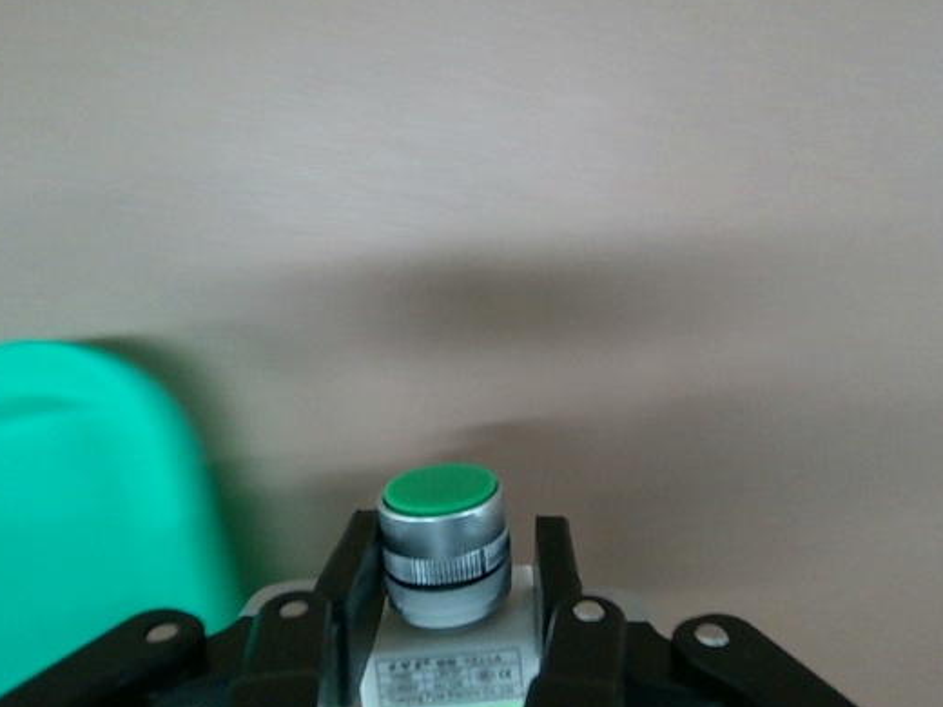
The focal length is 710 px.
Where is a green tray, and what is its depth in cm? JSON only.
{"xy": [68, 517], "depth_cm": 21.3}
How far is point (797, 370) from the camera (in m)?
0.219
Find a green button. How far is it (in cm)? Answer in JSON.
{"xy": [434, 490], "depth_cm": 14.6}
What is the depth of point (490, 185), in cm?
20.9
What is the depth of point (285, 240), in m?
0.208
